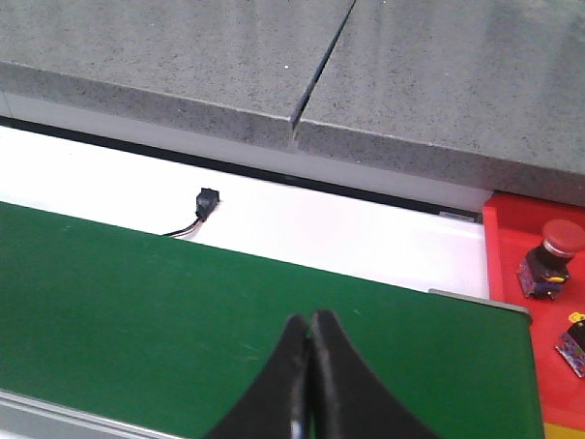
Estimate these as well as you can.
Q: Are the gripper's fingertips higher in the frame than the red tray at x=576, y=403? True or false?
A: True
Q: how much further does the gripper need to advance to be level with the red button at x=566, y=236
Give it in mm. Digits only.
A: 290
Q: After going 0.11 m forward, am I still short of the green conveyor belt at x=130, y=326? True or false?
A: True
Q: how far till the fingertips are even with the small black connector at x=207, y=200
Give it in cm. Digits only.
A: 39.2
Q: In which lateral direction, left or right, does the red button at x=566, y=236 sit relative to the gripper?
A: right
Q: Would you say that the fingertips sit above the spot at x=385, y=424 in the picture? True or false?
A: True
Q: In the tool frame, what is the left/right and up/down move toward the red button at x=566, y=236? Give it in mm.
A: right 220; down 88
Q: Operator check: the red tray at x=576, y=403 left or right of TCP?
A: right
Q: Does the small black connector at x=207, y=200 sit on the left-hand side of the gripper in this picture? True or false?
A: True
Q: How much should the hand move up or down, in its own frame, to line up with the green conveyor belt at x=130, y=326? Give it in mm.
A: down 113
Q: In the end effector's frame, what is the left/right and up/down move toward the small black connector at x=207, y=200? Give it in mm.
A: left 113; down 89
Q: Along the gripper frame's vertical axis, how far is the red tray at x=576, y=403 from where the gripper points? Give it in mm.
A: down 202
